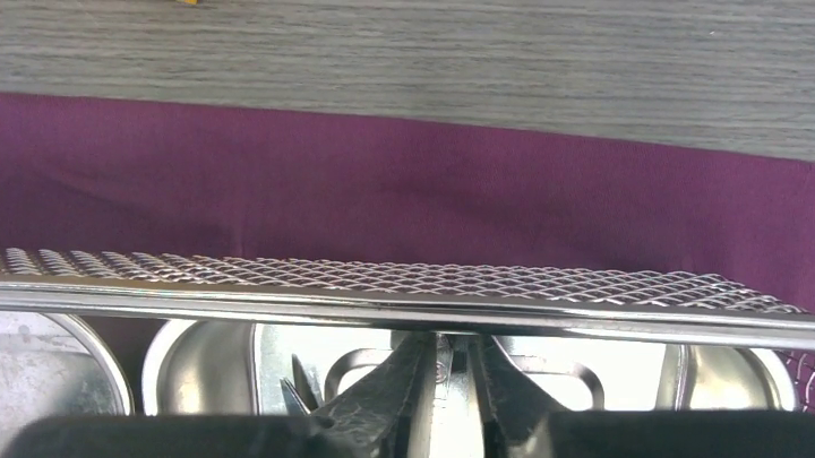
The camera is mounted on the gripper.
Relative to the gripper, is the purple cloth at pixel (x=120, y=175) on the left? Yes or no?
yes
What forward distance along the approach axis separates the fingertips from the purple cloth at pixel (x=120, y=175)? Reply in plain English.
Only counting the approach direction, the purple cloth at pixel (x=120, y=175) is forward of the fingertip plane by 4.6cm.
